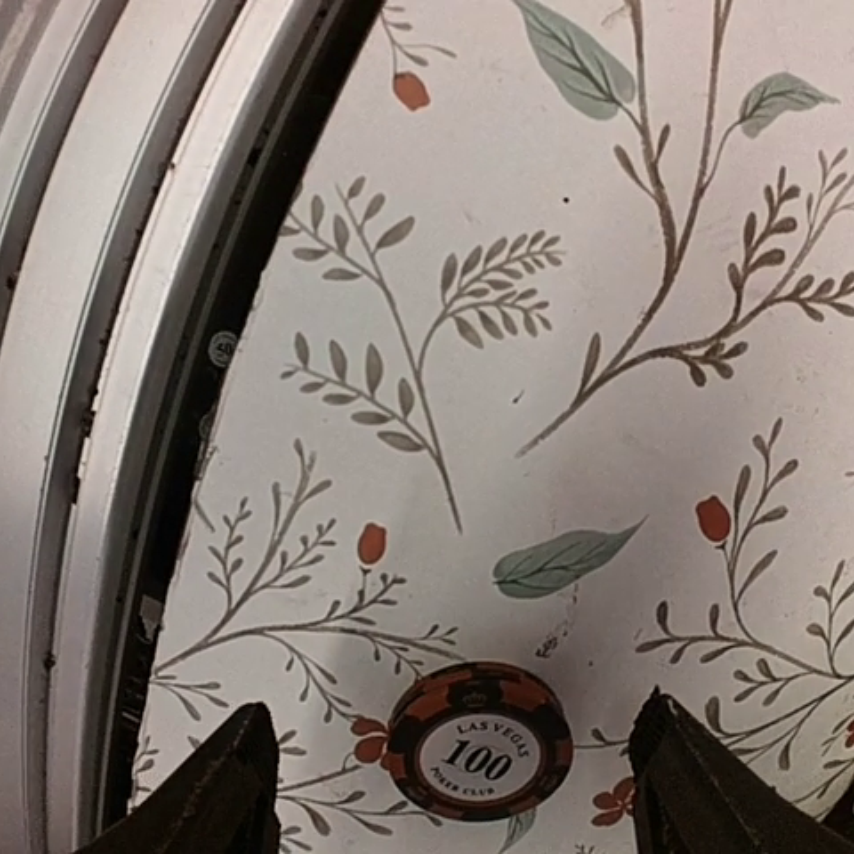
The side-to-side move that centers the gripper on the flat round loose chip near [481, 739] is 0.6cm to the right.
Measured in the wrist cam image, the flat round loose chip near [481, 739]'s vertical distance from the end effector's aim line is 2.1cm down.
Depth-wise, along the approach, the flat round loose chip near [481, 739] lies in front of the fingers by 1.3cm.
